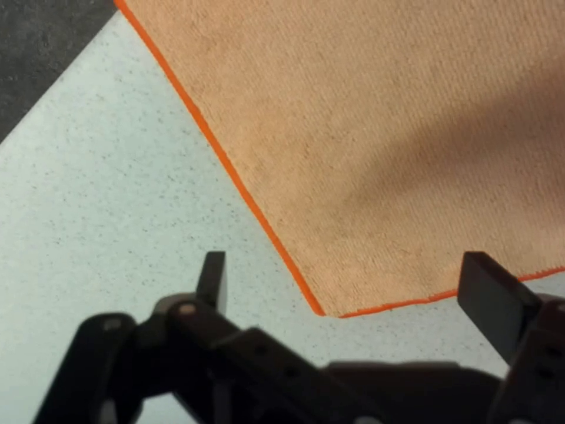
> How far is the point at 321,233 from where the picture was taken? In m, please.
0.249
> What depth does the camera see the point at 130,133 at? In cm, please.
24.1
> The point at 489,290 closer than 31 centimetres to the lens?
yes
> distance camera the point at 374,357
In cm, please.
29.6
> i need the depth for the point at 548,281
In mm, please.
232
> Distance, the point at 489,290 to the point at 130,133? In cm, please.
19.5
